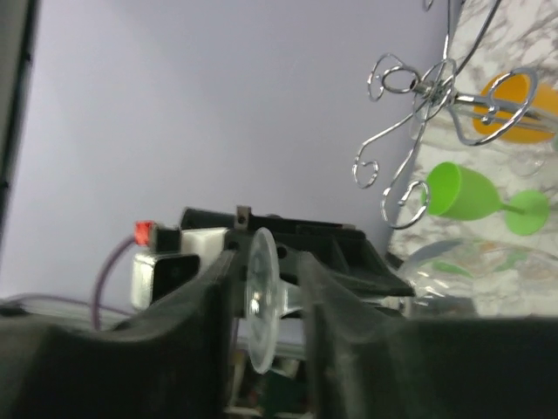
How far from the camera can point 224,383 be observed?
0.318 ft

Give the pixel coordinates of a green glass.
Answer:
(462, 196)

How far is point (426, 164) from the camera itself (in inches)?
32.43

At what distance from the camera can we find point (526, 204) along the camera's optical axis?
1.777 feet

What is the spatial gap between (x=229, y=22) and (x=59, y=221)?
607mm

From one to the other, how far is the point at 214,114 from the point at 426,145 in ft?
1.709

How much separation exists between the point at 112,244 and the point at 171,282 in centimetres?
67.3

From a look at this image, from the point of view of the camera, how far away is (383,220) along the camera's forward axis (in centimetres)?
93.1

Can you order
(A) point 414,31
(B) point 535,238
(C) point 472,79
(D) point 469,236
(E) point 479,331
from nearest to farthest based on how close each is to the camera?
(E) point 479,331
(B) point 535,238
(D) point 469,236
(C) point 472,79
(A) point 414,31

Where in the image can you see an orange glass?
(516,88)

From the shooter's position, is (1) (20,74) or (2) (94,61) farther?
(1) (20,74)

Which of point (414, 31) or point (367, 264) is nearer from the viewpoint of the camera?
point (367, 264)

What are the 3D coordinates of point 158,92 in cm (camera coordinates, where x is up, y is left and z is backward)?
(27.3, 28.4, -78.1)

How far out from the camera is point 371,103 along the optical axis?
87.1cm

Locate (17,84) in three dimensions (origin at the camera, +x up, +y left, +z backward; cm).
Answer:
(79.5, 164.3, -210.2)

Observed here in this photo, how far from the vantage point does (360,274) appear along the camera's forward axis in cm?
20.3

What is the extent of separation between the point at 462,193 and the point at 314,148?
44.7cm

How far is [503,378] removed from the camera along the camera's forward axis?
0.029m

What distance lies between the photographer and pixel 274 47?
0.810m
